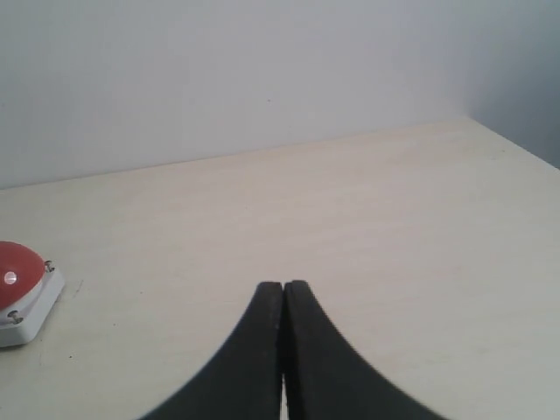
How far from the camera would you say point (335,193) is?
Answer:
Approximately 0.557 m.
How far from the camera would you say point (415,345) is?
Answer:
Approximately 0.338 m.
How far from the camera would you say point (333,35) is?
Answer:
Approximately 0.631 m.
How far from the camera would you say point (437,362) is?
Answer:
Approximately 0.323 m.
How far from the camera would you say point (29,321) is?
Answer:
Approximately 0.374 m.
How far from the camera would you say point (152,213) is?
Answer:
Approximately 0.557 m.
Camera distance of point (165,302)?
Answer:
Approximately 0.409 m.
